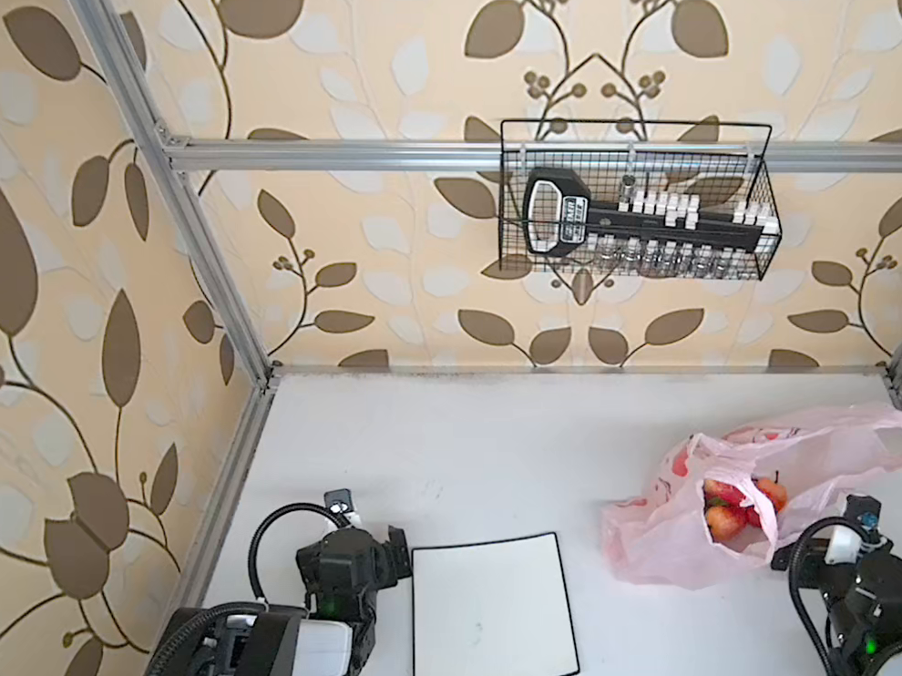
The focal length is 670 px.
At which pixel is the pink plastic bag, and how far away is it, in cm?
(735, 490), 63.3 cm
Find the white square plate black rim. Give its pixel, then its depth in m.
(478, 622), 0.912 m
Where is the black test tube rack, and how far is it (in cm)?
(560, 219), 86.5 cm
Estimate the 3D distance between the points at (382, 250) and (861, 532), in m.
0.807
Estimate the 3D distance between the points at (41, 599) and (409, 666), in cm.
42.1
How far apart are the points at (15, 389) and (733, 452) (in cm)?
80.3
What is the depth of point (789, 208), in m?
1.007
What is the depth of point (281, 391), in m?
1.211
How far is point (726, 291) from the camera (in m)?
1.140
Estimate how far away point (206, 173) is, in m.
0.982
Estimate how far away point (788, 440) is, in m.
0.827
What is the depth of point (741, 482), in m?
0.632
